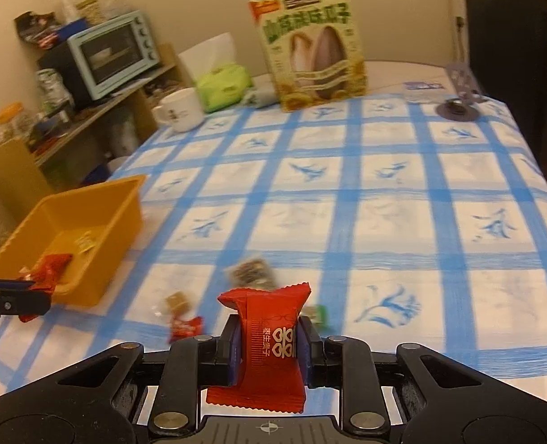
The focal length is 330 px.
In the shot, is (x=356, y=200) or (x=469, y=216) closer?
(x=469, y=216)

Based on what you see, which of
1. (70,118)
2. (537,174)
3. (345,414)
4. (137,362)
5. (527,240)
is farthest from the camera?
(70,118)

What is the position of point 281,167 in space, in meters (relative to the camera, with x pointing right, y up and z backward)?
(0.013, 0.082, -0.505)

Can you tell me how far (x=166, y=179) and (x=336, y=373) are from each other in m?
0.537

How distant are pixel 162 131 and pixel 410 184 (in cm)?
63.3

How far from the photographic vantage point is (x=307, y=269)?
338mm

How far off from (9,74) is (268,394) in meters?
1.543

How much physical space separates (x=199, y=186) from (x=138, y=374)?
462mm

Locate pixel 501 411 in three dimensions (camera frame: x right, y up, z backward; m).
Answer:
(0.048, -0.038, -0.049)

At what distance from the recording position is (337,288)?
31.1cm

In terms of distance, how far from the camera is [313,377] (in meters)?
0.091

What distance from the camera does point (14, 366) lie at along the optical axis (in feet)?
1.025

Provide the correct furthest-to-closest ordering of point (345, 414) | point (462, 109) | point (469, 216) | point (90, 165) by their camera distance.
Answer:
point (90, 165) → point (462, 109) → point (469, 216) → point (345, 414)

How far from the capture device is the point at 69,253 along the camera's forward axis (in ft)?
1.485

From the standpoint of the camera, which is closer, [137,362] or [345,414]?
[345,414]

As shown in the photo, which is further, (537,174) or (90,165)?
(90,165)

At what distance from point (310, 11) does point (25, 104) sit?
121.7 centimetres

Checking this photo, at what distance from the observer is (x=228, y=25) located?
1.262 metres

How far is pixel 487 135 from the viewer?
45.5 centimetres

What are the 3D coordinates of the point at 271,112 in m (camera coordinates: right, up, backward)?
(-0.003, 0.233, -0.690)

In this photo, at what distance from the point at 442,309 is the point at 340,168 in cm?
26.0

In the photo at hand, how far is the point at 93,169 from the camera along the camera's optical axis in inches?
51.97

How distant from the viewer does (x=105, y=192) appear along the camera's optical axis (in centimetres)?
47.3
